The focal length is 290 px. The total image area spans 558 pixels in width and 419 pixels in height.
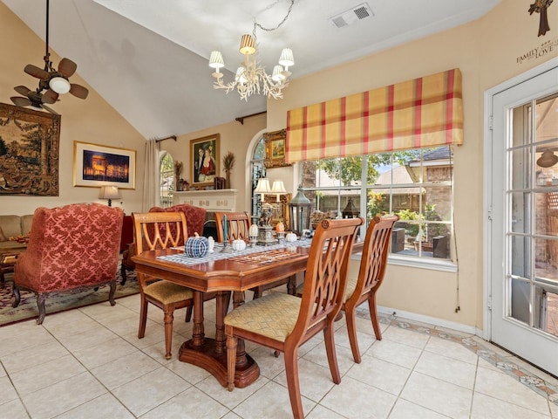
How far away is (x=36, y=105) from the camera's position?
4453 mm

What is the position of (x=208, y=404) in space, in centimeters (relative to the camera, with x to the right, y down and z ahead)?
(-38, 107, 158)

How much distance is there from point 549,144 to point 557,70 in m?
0.47

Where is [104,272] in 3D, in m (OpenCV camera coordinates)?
(-1.88, 0.68, 3.09)

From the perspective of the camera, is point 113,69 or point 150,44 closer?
point 150,44

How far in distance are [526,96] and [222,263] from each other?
96.0 inches

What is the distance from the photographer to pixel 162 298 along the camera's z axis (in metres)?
2.01

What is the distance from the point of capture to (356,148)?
3154 millimetres

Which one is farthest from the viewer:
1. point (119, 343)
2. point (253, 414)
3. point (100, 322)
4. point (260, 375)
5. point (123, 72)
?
point (123, 72)

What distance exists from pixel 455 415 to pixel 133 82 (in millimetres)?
6853

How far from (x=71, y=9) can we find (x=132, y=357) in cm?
565

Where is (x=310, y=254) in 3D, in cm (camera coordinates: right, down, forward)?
(15, 21, 138)

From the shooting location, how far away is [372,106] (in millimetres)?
3027

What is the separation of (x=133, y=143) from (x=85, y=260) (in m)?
4.97

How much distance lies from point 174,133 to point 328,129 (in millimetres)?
4582

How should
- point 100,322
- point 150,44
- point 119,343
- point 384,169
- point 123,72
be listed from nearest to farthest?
point 119,343
point 100,322
point 384,169
point 150,44
point 123,72

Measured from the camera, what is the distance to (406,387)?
1762 millimetres

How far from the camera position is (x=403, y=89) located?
9.32ft

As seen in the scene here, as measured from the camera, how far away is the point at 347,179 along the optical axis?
3.44 meters

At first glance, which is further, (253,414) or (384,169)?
(384,169)

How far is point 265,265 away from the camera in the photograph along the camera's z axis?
1608 mm

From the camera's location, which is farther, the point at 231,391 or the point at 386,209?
the point at 386,209

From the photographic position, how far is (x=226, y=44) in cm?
323
